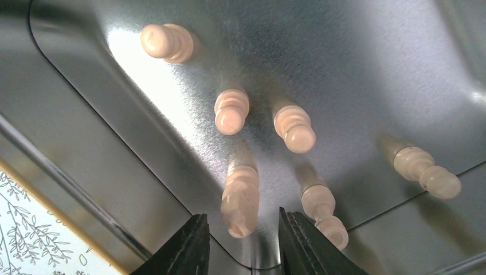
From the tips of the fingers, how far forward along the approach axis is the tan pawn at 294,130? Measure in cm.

1.4 cm

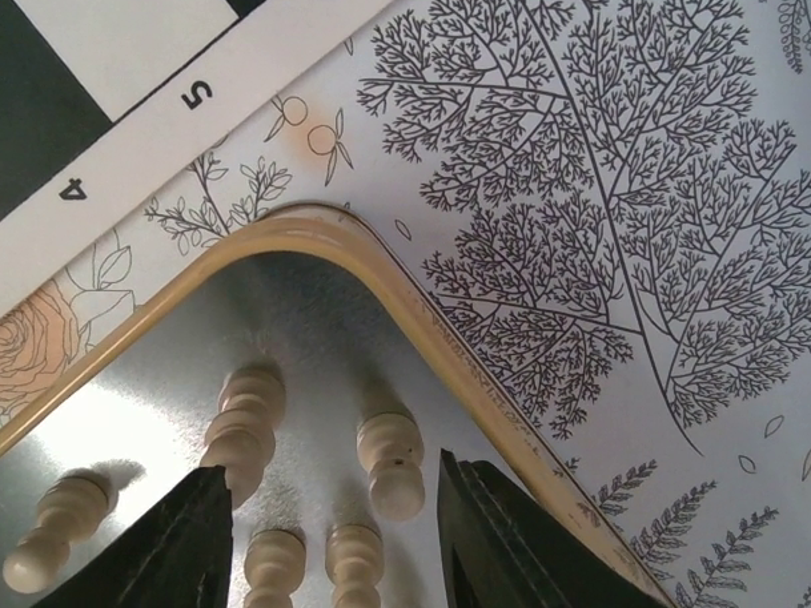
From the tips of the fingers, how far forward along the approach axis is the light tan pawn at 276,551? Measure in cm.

3.1 cm

